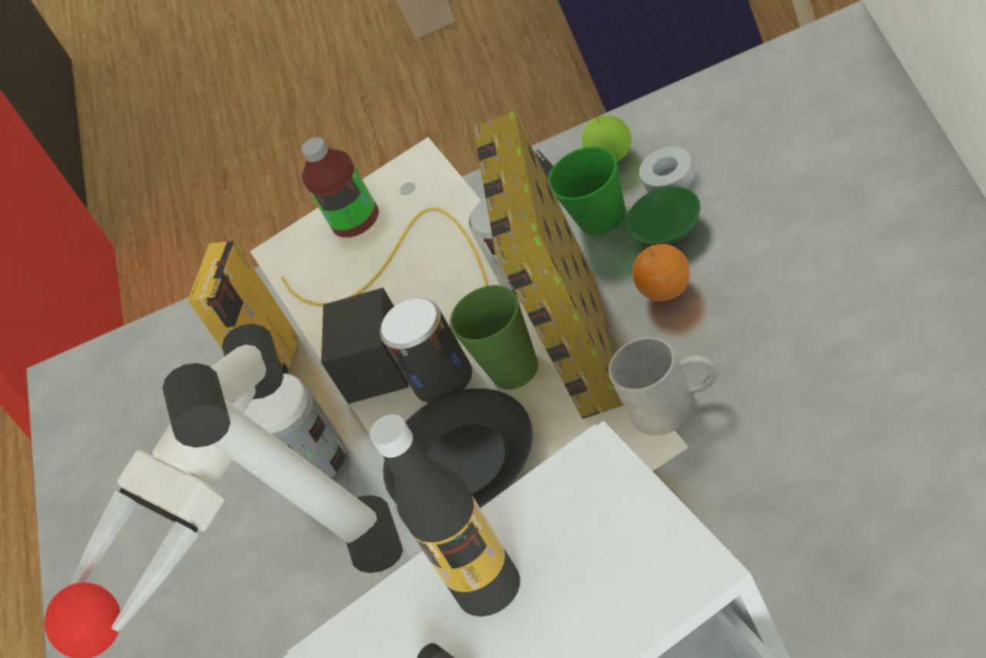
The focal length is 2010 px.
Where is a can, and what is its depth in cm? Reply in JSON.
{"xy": [425, 349], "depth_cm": 224.8}
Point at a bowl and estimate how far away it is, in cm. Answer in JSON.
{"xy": [663, 215], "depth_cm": 238.3}
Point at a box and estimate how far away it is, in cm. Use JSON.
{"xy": [545, 263], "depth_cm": 204.9}
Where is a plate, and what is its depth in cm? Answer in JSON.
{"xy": [473, 439], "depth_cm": 225.8}
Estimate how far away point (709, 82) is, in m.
2.512
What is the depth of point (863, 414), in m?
2.091
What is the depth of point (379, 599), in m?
1.792
